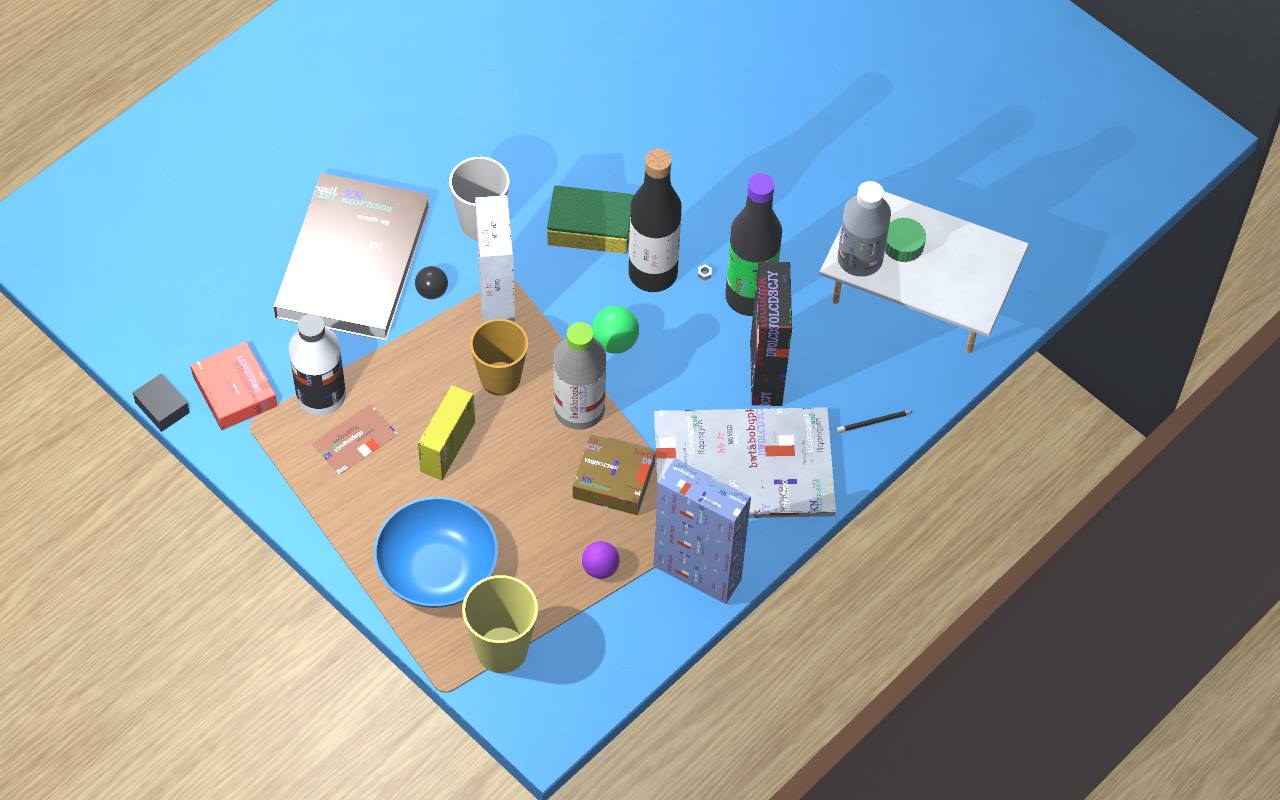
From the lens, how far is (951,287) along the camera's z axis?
3291 millimetres

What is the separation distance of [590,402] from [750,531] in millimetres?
237

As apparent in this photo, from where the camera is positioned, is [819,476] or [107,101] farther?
[107,101]

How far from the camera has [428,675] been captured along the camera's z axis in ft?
10.138

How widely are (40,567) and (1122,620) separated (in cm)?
162.4

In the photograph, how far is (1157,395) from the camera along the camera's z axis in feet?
13.308

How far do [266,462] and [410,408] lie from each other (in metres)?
0.180

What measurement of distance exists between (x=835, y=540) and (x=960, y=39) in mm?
831

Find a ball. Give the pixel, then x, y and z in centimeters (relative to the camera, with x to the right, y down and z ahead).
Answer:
[431, 282], at (-24.9, -14.0, 331.9)

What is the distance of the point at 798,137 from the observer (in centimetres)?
348.7

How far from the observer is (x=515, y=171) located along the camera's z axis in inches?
135.85

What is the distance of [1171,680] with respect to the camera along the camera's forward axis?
375.3 cm

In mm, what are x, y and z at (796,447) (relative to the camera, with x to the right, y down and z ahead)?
(182, 55, 3239)

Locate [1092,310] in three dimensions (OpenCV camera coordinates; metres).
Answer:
(0.657, -0.130, 4.041)

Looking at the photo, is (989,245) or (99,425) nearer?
(989,245)

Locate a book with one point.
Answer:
[353,256]

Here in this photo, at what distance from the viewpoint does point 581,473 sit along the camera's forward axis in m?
3.193

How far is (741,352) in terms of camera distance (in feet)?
10.895

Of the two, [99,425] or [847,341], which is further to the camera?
[99,425]
